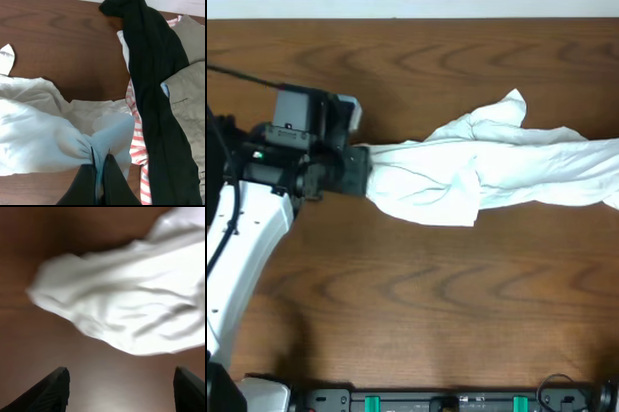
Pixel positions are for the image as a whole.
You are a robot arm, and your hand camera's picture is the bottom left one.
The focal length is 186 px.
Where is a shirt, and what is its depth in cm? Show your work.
Position in the image: (162, 292)
Edge pixels: (156, 221), (186, 349)
Apparent size = √((186 − 156)² + (349 − 221)²) = 131 px
Real size ≈ 19.3 cm
Depth = focal length × real size / apparent size = 186 × 19.3 / 131 = 27.4 cm
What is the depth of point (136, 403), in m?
0.253
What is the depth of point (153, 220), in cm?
27.3
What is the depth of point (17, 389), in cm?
22.8
